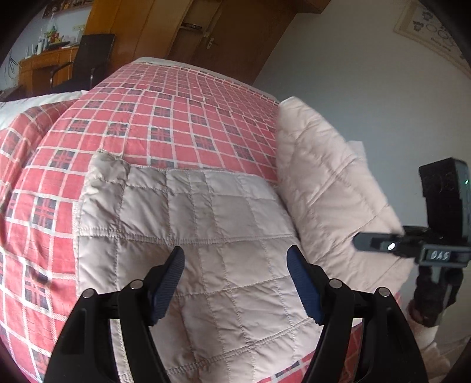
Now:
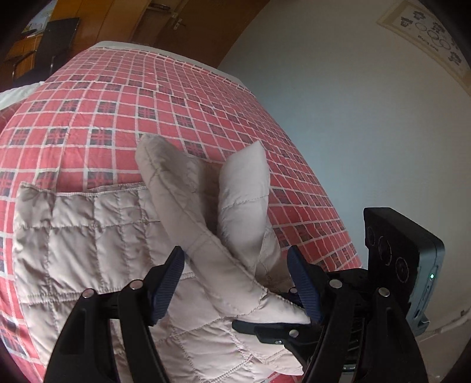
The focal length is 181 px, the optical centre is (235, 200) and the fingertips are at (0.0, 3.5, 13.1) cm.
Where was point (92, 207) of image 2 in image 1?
[165, 178]
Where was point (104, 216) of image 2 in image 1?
[176, 185]
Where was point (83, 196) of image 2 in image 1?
[156, 169]
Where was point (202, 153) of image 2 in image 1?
[249, 156]
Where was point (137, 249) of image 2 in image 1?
[204, 212]
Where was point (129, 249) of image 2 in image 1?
[198, 211]
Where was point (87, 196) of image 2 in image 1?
[159, 170]
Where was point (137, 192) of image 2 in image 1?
[203, 173]
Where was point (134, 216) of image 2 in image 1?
[202, 189]
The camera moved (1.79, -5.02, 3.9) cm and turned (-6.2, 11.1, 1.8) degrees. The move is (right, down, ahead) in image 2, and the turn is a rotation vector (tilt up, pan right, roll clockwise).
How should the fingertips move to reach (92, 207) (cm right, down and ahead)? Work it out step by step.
Match in image 1: (165, 178)
Lens distortion: too large to triangulate
Estimated depth ≈ 14.2 cm
Right of the camera ≈ -14.6 cm
Down from the camera ≈ 0.7 cm
Offset = (right, down, depth) - fingertips = (-14.6, 0.7, 14.2) - (0.0, 3.5, 13.1) = (-14.6, -2.8, 1.1) cm
Would closing now pinch that exact spot? no
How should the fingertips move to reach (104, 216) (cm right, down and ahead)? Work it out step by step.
Match in image 1: (176, 185)
Lens distortion: too large to triangulate
Estimated depth ≈ 14.6 cm
Right of the camera ≈ -13.1 cm
Down from the camera ≈ 1.6 cm
Offset = (right, down, depth) - fingertips = (-13.1, 1.6, 14.6) - (0.0, 3.5, 13.1) = (-13.1, -1.9, 1.5) cm
Would closing now pinch that exact spot? no
